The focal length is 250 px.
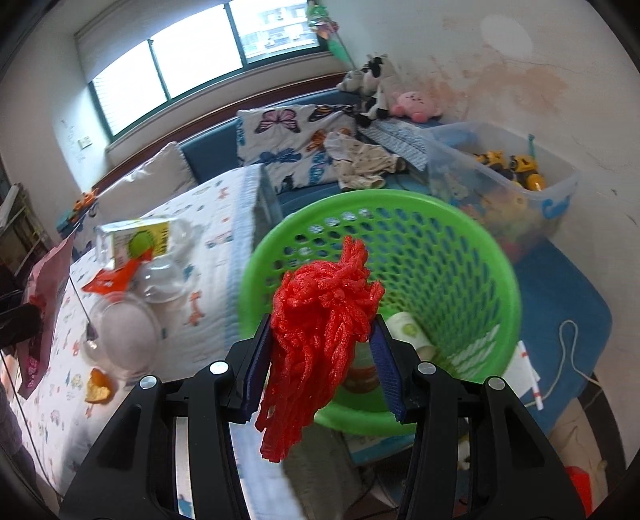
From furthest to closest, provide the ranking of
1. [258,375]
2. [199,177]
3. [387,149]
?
1. [199,177]
2. [387,149]
3. [258,375]

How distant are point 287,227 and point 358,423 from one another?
0.709 ft

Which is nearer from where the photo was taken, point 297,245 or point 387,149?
point 297,245

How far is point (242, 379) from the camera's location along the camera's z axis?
7.4cm

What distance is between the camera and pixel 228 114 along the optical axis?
1271mm

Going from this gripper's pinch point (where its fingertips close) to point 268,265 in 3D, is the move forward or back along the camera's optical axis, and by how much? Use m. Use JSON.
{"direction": "forward", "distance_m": 0.130}

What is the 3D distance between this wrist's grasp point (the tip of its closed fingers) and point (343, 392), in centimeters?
27.9

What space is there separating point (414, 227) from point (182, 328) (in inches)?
12.22

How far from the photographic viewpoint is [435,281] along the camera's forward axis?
32.7 cm

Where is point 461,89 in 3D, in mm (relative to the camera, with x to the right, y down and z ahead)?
(524, -638, 656)

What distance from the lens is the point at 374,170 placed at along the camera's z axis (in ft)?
3.085

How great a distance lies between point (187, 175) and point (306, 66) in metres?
1.267

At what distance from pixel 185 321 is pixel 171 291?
45 millimetres

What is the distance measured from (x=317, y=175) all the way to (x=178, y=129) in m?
1.047

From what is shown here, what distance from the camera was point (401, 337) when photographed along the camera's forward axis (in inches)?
13.85

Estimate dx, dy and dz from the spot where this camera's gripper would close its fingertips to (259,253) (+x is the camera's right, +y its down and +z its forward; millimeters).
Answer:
(-67, -41, 127)

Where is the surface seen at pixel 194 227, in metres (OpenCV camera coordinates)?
(-0.225, -0.055, 0.393)

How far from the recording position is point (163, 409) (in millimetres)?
57

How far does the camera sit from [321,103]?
1.119m

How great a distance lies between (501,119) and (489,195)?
374 millimetres

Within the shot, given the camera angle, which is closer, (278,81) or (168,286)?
(168,286)

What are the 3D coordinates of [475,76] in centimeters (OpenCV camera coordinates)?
(53.2, -63.0, 55.0)

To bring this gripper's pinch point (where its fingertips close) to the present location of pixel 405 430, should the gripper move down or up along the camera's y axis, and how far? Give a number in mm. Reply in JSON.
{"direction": "down", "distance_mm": 76}

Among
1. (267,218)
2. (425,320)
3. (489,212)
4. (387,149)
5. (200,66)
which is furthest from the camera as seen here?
(200,66)

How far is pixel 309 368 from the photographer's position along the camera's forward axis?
0.095 m

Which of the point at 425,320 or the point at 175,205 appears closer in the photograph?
the point at 425,320

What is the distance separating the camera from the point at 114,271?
0.763ft
